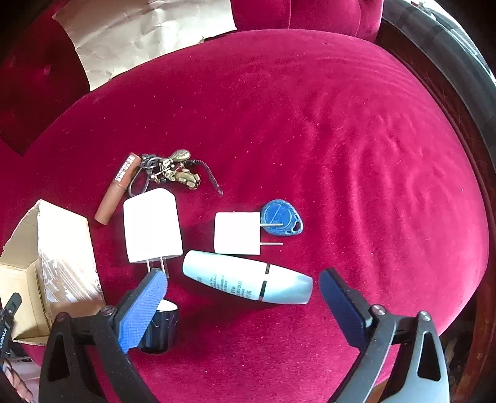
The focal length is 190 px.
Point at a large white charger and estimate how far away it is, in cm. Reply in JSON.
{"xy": [152, 225], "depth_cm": 12.7}
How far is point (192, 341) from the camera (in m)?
0.124
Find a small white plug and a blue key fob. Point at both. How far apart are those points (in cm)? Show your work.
Small white plug: at (237, 232), depth ≈ 12.4 cm
Blue key fob: at (281, 219), depth ≈ 13.9 cm
Gap in the image plane ≈ 3.2 cm
Depth gap = 13.9 - 12.4 = 1.5 cm
Total distance = sqrt(gap in the image plane^2 + depth gap^2) = sqrt(3.2^2 + 1.5^2) = 3.5 cm
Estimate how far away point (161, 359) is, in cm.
11.9
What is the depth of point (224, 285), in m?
0.119
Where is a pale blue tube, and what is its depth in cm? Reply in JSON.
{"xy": [248, 277], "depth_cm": 11.6}
